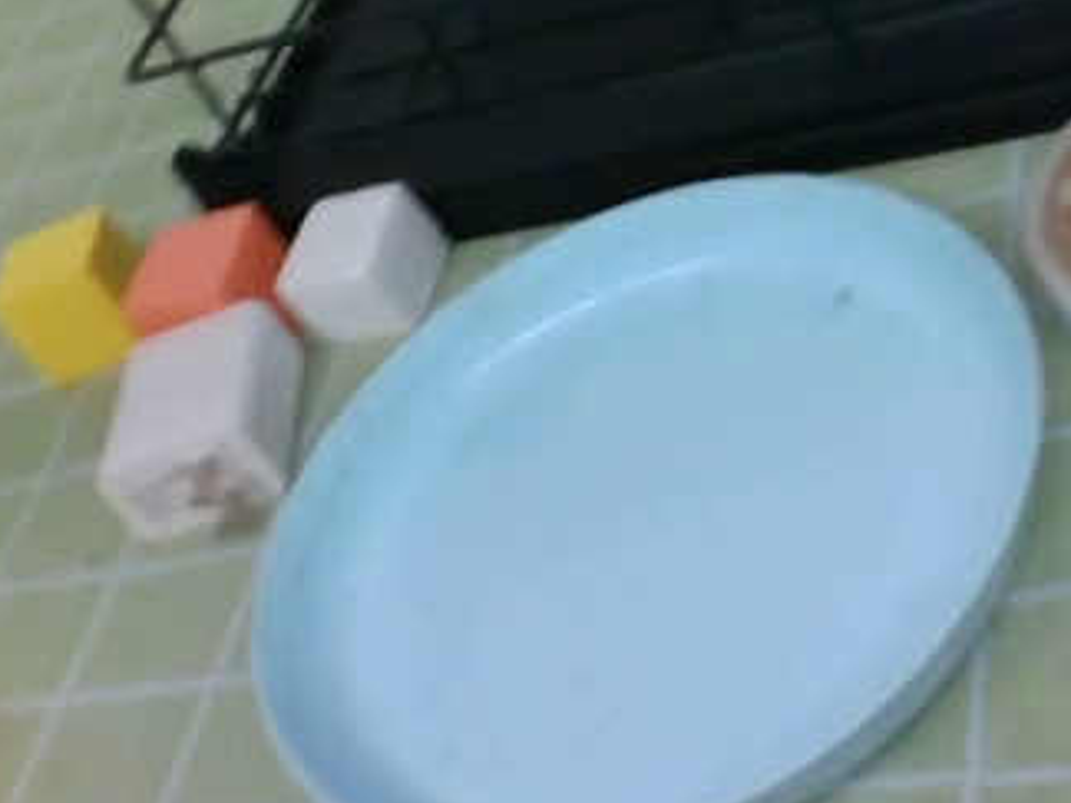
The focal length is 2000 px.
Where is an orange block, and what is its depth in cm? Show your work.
Location: (206, 262)
Endpoints: (131, 285), (285, 248)
Span in the image = √((285 − 131)² + (285 − 248)²) = 158 px
Real span ≈ 4.5 cm
Depth = focal length × real span ÷ span in the image = 2000 × 4.5 ÷ 158 = 57.0 cm
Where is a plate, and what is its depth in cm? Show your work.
Location: (656, 533)
Endpoints: (295, 773), (1013, 294)
Span in the image = √((1013 − 295)² + (773 − 294)²) = 863 px
Real span ≈ 18.3 cm
Depth = focal length × real span ÷ span in the image = 2000 × 18.3 ÷ 863 = 42.4 cm
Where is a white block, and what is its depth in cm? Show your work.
Location: (368, 246)
Endpoints: (334, 338), (395, 185)
Span in the image = √((395 − 334)² + (338 − 185)²) = 165 px
Real span ≈ 4.5 cm
Depth = focal length × real span ÷ span in the image = 2000 × 4.5 ÷ 165 = 54.5 cm
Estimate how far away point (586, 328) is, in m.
0.508
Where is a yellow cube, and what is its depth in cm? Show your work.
Location: (61, 279)
Endpoints: (46, 228), (94, 372)
Span in the image = √((94 − 46)² + (372 − 228)²) = 152 px
Real span ≈ 4.6 cm
Depth = focal length × real span ÷ span in the image = 2000 × 4.6 ÷ 152 = 60.5 cm
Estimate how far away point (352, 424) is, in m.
0.494
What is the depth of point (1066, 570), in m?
0.389
